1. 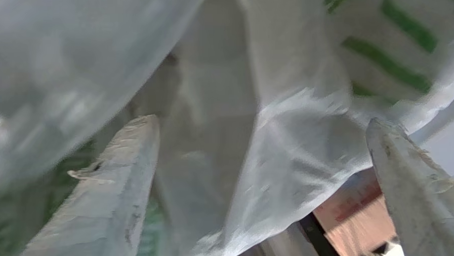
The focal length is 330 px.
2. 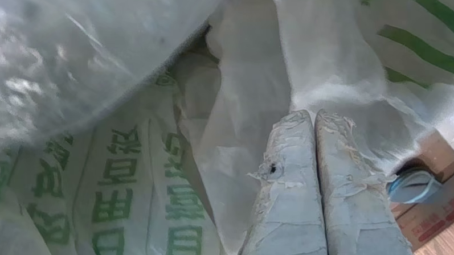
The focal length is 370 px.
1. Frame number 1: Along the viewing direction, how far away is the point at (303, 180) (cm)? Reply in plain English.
The depth of the point at (303, 180) is 14.1 centimeters.
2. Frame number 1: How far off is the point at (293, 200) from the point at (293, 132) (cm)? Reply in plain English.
The 3D distance between the point at (293, 132) and the point at (293, 200) comes to 3.1 centimeters.
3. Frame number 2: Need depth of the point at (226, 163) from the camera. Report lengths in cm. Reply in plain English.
The estimated depth of the point at (226, 163) from the camera is 16.9 centimeters.
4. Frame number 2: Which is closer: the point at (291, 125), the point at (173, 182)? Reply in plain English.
Of the point at (291, 125) and the point at (173, 182), the lower depth value goes to the point at (291, 125).
